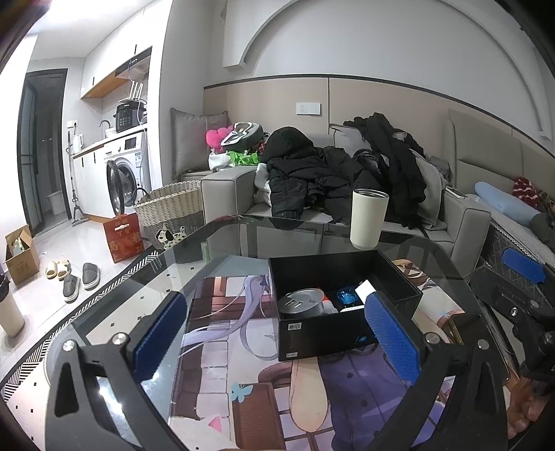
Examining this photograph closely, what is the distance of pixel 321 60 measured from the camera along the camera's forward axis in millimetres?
1164

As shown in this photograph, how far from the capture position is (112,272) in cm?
105.9

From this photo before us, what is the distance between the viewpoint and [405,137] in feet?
3.466

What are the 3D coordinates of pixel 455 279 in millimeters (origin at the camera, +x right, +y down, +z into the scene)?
(387, 104, 328)

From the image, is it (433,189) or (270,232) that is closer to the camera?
(270,232)

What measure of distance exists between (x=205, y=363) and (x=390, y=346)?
207 millimetres

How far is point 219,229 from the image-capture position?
23.96 inches

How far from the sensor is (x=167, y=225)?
107.0 cm

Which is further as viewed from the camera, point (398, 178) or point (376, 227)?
point (398, 178)

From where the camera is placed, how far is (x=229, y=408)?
0.152 metres

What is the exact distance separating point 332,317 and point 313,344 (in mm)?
43

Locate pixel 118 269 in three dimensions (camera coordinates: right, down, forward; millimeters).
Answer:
(-1028, 249, 1099)

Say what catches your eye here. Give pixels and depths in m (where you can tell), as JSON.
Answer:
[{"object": "round metal tin", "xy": [301, 304], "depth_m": 0.228}, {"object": "black box", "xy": [342, 333], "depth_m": 0.203}, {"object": "glass table", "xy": [114, 312]}, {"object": "printed mat", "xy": [222, 333], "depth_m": 0.247}, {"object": "cream tumbler", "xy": [368, 219], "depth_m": 0.427}]

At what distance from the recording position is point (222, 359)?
8.25 inches

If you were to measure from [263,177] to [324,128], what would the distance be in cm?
65.1

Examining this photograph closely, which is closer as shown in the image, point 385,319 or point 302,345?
point 385,319

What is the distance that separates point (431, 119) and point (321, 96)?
83.3cm

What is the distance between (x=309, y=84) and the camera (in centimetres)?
125.1
